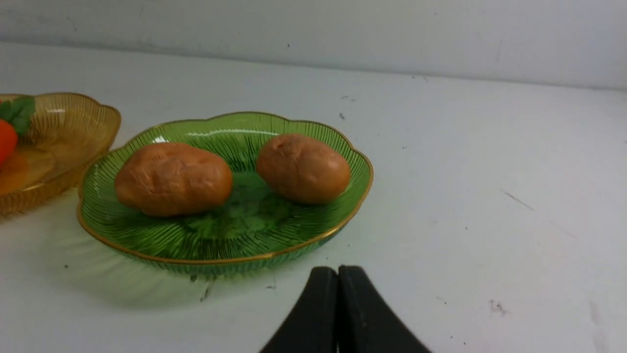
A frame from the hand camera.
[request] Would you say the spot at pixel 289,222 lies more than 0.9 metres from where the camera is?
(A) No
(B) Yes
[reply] (A) No
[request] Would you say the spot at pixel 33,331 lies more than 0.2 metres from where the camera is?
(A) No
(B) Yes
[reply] (B) Yes
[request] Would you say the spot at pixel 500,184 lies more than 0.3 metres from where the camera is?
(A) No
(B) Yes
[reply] (B) Yes
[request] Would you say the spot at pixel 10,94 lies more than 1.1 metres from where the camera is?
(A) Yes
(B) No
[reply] (B) No
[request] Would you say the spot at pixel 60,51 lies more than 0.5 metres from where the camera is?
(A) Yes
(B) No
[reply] (A) Yes
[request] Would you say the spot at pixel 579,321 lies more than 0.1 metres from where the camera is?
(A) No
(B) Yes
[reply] (B) Yes
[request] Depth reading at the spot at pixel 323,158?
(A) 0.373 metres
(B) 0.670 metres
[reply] (A) 0.373 metres
